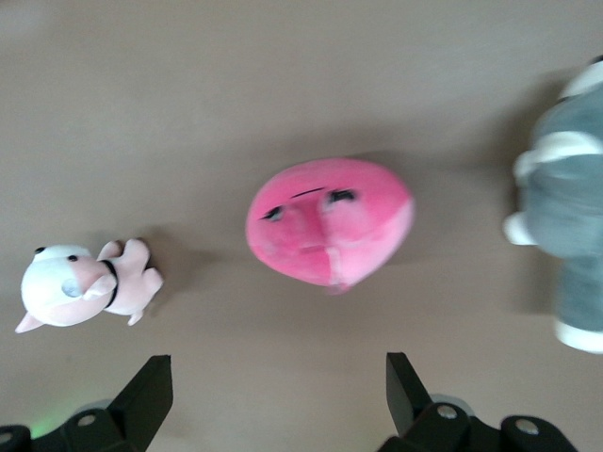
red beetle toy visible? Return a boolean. False
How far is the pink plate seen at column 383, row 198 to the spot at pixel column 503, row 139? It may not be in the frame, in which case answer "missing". missing
